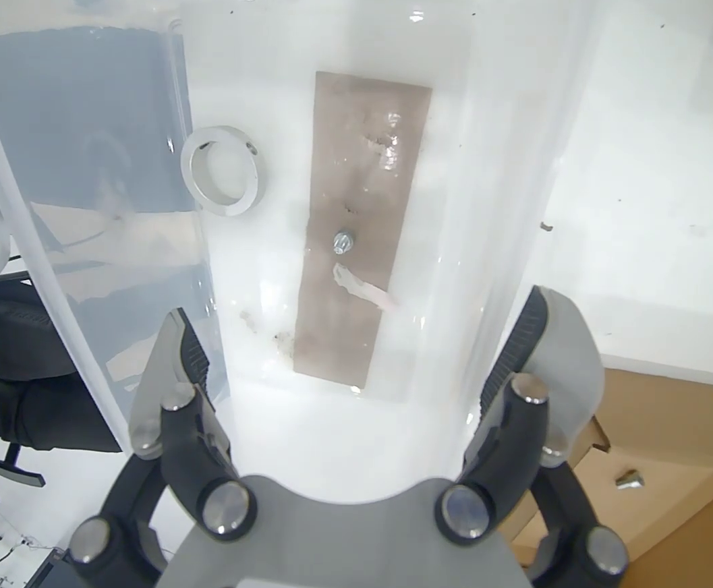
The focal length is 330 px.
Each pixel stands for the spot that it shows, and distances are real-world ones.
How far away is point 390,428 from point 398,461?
0.052m

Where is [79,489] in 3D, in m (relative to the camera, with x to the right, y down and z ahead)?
(-2.247, 1.604, 2.385)

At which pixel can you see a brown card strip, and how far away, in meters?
(365, 150), 0.174 meters

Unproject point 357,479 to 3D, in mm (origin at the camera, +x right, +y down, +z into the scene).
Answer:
(5, 203, 349)

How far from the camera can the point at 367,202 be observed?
0.620 ft

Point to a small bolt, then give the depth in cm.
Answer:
[343,243], 20.4 cm

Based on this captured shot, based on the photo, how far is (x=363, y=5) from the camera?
0.140 m

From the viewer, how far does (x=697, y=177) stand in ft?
0.511

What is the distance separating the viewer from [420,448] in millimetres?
303

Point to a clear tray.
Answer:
(507, 150)

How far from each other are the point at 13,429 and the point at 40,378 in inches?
5.79

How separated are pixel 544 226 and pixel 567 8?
10.0cm

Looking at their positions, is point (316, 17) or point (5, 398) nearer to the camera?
point (316, 17)

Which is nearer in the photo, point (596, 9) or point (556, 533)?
point (556, 533)

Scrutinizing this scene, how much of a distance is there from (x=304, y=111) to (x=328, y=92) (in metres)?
0.016

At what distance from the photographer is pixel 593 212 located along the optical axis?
0.567ft

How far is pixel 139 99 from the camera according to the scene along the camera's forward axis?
6.21 inches

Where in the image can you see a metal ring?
(222,172)

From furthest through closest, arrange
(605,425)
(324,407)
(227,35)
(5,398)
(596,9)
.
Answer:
(5,398) → (324,407) → (605,425) → (227,35) → (596,9)

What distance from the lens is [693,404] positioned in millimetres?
201

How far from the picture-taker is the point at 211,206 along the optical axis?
19.6 centimetres
